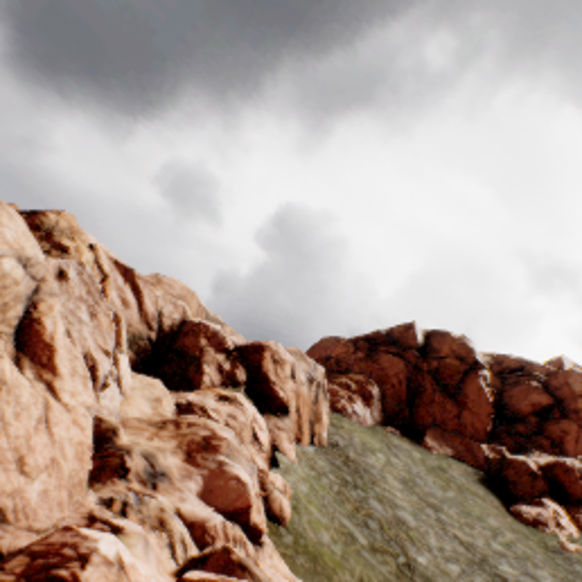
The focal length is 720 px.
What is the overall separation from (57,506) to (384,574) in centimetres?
2074

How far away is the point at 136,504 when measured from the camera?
22.7 m

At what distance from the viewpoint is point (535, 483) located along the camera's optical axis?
58291mm

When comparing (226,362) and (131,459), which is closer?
(131,459)

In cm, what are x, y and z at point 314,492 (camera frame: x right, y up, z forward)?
(130, -1108, 3782)

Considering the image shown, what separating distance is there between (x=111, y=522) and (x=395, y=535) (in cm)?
2396

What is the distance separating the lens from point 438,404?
2493 inches

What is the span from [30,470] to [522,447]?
5572 centimetres

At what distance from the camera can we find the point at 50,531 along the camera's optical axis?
17.8 m

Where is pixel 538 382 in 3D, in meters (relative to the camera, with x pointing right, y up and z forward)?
(25.91, -10.10, 74.91)

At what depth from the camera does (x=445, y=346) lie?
66888 millimetres

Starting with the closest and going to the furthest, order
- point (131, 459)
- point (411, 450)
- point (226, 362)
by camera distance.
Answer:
point (131, 459), point (226, 362), point (411, 450)

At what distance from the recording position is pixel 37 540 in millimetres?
16016

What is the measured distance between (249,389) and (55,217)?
50.0 feet

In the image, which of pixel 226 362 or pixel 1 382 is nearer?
pixel 1 382

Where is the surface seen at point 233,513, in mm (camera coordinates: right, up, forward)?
(-2107, -8378, 25976)

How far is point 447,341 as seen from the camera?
220 ft

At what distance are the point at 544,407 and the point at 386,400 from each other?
20294 millimetres

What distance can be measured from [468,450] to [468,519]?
45.6 feet

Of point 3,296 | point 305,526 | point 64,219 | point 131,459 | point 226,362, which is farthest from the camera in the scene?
point 226,362

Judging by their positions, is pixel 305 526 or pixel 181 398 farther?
pixel 181 398

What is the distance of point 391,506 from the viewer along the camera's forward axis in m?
42.7

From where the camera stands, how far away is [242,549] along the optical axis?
25.4 m
